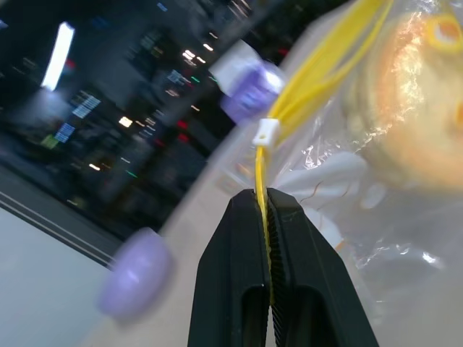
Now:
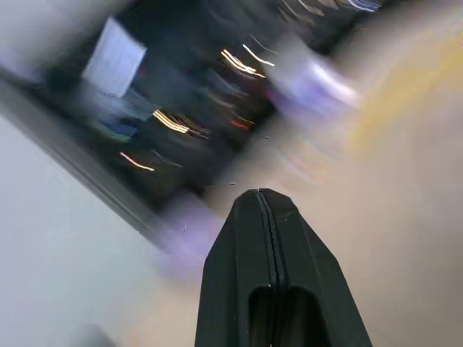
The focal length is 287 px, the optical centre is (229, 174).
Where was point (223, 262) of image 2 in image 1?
on the gripper
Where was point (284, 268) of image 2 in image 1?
on the gripper
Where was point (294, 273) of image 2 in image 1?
on the gripper
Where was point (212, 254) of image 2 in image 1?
on the gripper
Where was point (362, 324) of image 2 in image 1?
on the gripper
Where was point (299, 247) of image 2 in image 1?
on the gripper
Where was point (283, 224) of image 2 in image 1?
on the gripper
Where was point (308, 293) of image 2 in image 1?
on the gripper
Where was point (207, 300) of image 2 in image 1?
on the gripper
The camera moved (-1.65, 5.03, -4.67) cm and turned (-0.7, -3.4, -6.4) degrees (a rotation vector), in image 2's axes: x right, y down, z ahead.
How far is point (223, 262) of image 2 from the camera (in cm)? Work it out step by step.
Match in image 1: it moves with the camera, so can't triangulate
Depth by eye ≈ 6.7 cm
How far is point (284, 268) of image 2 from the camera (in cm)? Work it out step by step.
Match in image 1: it moves with the camera, so can't triangulate
Depth by eye ≈ 6.3 cm
